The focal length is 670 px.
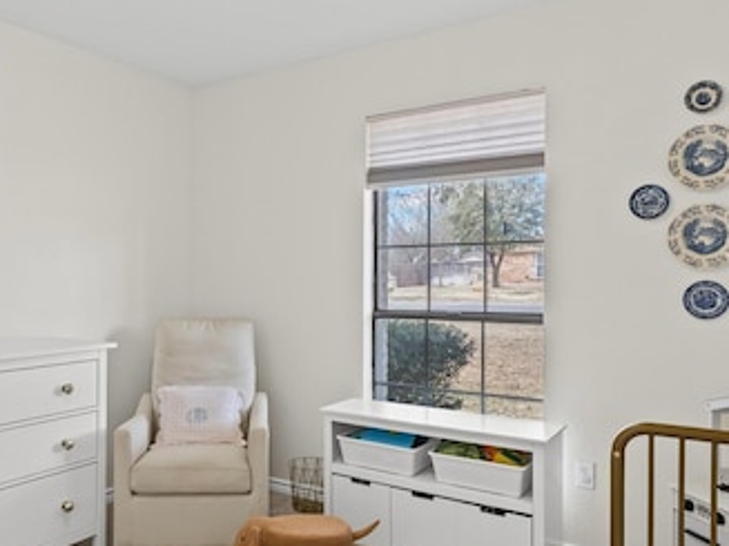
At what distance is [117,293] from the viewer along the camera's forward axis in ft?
11.7

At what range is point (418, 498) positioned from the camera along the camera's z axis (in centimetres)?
299

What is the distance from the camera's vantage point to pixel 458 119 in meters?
3.35

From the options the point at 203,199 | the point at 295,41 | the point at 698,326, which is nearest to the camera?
the point at 698,326

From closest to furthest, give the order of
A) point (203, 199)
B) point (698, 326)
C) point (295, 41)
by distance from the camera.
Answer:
point (698, 326), point (295, 41), point (203, 199)

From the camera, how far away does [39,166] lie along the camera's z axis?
3.11 m

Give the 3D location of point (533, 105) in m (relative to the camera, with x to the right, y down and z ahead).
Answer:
(0.74, -0.76, 3.18)

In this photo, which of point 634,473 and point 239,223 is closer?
point 634,473

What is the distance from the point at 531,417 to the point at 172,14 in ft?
8.31

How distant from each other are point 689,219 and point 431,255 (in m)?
1.17

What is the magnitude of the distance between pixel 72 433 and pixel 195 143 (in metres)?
2.05

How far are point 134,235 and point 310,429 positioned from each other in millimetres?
1485

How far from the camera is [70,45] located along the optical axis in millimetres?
3251

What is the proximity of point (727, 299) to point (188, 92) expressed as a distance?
306 cm

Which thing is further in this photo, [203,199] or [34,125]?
[203,199]

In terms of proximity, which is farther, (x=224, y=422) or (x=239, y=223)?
(x=239, y=223)

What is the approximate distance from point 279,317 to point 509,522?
5.35 ft

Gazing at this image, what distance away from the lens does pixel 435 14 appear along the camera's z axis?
315cm

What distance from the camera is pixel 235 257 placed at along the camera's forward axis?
392 centimetres

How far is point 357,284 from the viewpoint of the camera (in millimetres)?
3567

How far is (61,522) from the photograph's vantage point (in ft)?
8.70

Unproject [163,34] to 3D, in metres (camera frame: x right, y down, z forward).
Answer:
(-1.00, -1.18, 3.18)

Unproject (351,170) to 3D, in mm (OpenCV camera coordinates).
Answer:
(-91, -551, 3591)
